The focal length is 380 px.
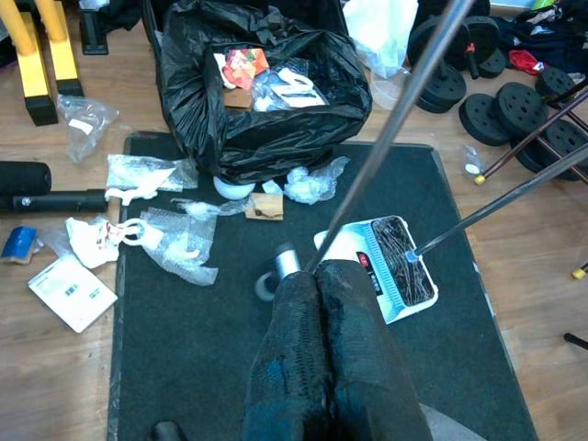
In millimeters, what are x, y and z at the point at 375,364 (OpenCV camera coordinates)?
(13, 25, 64)

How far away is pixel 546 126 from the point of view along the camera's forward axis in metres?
1.102

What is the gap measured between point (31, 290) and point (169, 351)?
0.280 m

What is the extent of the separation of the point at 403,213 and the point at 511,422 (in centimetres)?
55.5

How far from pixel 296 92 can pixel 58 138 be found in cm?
54.9

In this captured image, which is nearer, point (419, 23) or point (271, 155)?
point (271, 155)

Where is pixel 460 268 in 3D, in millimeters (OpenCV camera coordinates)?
(429, 130, 1001)

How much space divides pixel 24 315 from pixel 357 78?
83.9 cm

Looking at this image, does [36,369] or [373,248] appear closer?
[36,369]

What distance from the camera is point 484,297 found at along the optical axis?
0.986m

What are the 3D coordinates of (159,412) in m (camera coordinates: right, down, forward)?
(-0.259, 0.348, 0.668)

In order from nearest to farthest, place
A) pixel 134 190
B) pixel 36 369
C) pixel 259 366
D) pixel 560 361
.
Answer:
pixel 259 366 < pixel 36 369 < pixel 134 190 < pixel 560 361

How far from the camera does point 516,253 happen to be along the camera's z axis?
1.084 m

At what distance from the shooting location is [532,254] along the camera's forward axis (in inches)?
43.21

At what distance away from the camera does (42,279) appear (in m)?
0.692

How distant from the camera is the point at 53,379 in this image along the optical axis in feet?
2.110

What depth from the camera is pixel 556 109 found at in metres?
1.370

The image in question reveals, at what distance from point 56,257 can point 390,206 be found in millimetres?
784

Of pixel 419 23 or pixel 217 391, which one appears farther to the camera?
pixel 419 23

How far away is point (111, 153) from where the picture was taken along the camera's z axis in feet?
2.731

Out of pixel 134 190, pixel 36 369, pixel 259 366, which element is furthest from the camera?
pixel 134 190

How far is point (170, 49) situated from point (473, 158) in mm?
917

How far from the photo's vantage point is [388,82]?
1188 millimetres
